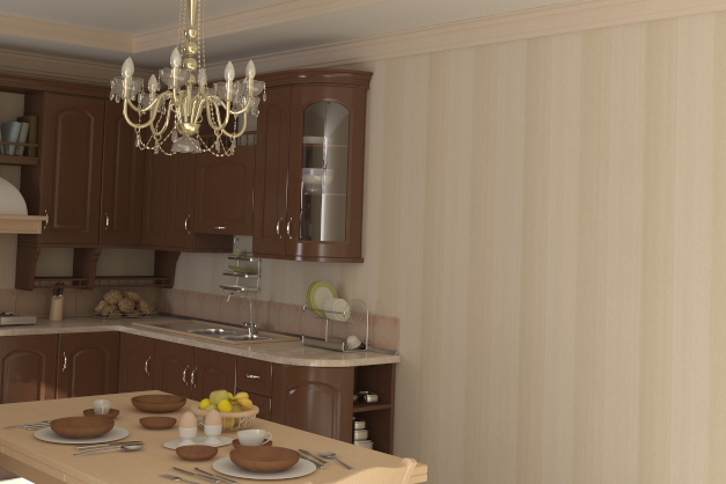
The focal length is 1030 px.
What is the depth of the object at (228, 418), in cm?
353.6
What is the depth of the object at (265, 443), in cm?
320.7
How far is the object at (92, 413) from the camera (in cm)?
362.4
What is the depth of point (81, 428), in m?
3.309
